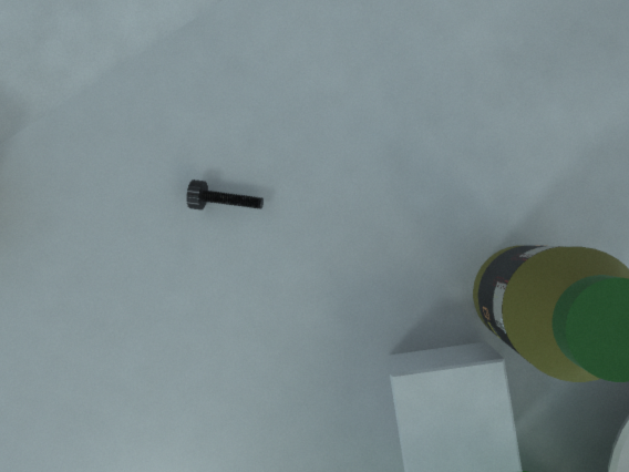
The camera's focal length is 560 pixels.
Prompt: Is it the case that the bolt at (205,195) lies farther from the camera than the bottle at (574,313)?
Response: Yes.

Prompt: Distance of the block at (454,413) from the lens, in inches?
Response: Approx. 9.0 in.

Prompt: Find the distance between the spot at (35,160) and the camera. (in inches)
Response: Approx. 11.7 in.

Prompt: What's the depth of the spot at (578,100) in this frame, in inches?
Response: Approx. 10.4 in.

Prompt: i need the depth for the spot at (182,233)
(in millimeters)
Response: Approx. 288 mm.

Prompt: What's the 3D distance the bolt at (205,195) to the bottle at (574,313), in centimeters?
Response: Approx. 17.9 cm.

